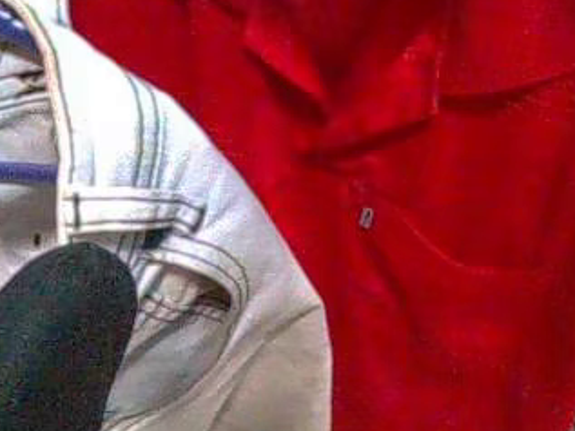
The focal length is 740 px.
the surface at x=11, y=339 distance to camera (cm): 7
camera-nearest of the surface at x=369, y=259 and the surface at x=398, y=11: surface at x=398, y=11
front-most of the surface at x=51, y=29, the surface at x=258, y=426: surface at x=51, y=29
the surface at x=499, y=19 z distance from camera (cm): 32
camera depth of the surface at x=506, y=19 (cm): 32
dist the surface at x=369, y=259 to the surface at x=258, y=426 (cm): 12
